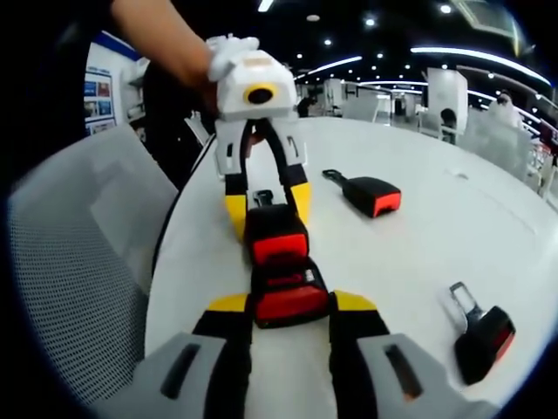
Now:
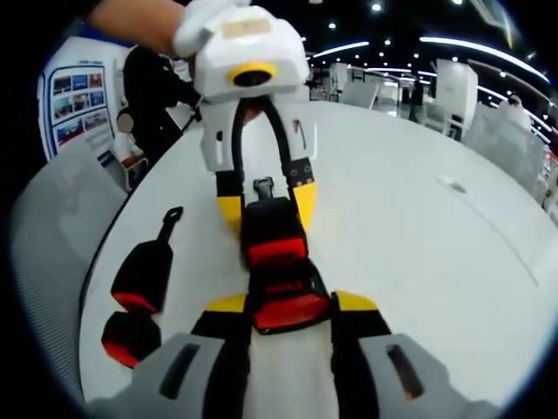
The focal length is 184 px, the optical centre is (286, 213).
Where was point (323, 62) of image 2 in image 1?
[318, 79]
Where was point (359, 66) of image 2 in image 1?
[352, 81]
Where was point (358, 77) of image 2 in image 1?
[352, 91]
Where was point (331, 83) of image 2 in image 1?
[327, 99]
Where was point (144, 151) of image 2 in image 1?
[159, 163]
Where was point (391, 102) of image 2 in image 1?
[384, 115]
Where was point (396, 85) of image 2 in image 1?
[388, 97]
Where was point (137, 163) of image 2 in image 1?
hidden
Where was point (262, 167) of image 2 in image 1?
[321, 164]
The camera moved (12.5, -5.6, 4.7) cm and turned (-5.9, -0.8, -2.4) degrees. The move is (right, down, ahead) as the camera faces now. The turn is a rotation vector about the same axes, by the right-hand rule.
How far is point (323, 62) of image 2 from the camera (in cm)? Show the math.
Match in image 1: (318, 79)
Lens distortion: too large to triangulate
Depth by eye ≈ 442.1 cm
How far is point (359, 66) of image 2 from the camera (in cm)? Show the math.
Match in image 1: (352, 81)
Lens distortion: too large to triangulate
Depth by eye ≈ 424.3 cm
